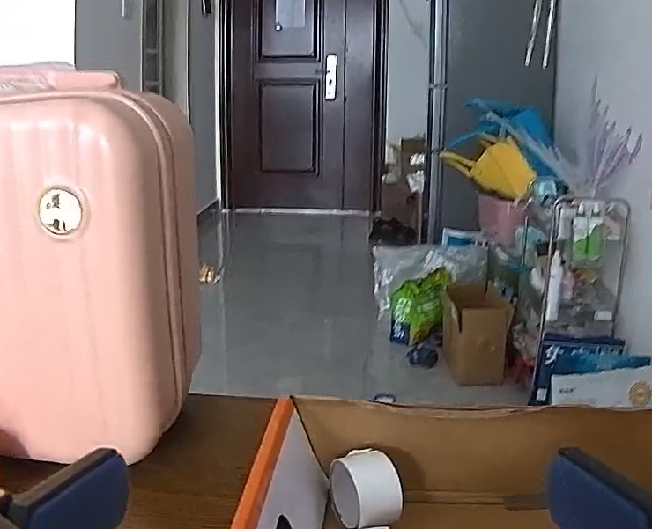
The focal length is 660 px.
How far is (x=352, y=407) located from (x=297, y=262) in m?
3.249

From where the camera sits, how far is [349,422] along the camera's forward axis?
368mm

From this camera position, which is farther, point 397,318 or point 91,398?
point 397,318

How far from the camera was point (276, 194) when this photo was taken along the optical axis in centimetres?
475.1

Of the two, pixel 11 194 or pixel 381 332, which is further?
pixel 381 332

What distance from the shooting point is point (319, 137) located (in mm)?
4610

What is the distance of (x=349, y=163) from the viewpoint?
15.233 feet

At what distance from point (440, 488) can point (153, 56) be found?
141.73 inches

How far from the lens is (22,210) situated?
0.337 meters

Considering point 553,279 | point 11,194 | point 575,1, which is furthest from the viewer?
point 575,1

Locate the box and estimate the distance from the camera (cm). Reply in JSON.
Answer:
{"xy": [529, 426], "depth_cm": 35.8}

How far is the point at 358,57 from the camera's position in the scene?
4.436 m

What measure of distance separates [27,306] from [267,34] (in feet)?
14.471

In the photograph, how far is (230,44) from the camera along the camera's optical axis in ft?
14.692

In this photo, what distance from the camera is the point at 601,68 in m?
2.116

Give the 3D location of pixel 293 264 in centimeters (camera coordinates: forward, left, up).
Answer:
(355.8, 17.3, 0.1)

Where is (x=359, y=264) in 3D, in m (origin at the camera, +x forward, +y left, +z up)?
(3.563, -0.183, 0.001)

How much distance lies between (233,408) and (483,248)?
2.244 m
